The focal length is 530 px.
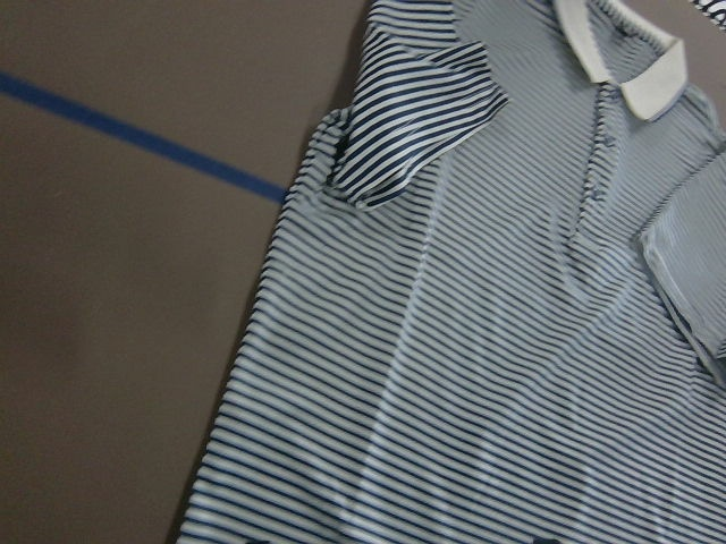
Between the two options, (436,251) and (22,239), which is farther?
(436,251)

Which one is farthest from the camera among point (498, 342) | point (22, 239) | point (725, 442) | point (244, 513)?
point (725, 442)

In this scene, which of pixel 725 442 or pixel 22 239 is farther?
pixel 725 442

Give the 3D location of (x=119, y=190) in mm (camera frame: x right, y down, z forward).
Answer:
(-118, -41, 254)

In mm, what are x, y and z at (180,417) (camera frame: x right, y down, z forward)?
(-86, 68, 250)

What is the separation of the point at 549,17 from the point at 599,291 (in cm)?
22.8

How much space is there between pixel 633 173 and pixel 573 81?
0.311 ft

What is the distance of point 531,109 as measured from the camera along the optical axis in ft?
1.318

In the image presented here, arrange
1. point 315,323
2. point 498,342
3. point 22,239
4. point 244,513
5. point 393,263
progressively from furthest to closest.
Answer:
1. point 498,342
2. point 393,263
3. point 315,323
4. point 244,513
5. point 22,239

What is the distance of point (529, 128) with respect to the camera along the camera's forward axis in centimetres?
39.7

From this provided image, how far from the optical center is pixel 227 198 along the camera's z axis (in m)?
0.279

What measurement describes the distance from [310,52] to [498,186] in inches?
6.14

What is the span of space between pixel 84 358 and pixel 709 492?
0.467 meters

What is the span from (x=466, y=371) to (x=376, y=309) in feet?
0.241

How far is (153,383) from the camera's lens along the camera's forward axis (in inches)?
9.71

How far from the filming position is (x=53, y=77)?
250mm

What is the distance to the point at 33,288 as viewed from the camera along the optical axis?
9.08 inches

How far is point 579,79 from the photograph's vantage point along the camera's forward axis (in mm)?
434

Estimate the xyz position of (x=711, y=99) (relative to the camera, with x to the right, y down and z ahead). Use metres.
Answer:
(0.353, -0.179, 0.533)

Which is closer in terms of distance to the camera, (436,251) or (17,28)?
(17,28)

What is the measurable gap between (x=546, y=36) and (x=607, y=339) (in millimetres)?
245

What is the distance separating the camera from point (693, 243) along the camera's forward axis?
0.470 m

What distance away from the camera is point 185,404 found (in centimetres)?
25.2
